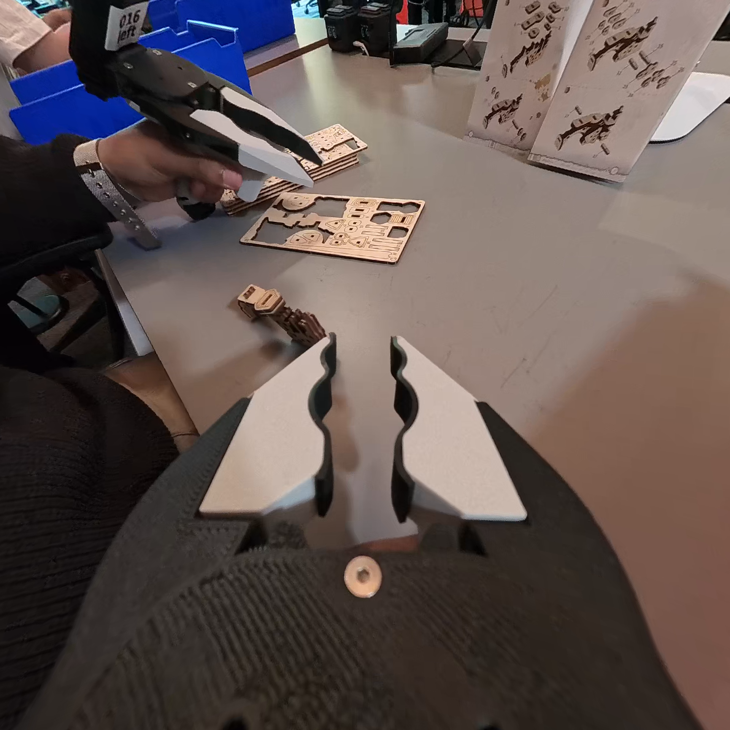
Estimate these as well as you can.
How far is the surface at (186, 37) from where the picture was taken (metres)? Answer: About 0.499 m.
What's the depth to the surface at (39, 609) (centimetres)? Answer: About 13.7 cm.
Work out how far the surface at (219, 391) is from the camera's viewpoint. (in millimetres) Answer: About 213 mm.
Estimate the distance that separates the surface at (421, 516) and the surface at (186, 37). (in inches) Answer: About 30.5 in.
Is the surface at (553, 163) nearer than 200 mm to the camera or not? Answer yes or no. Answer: No.
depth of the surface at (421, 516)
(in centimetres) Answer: About 7.3 cm.
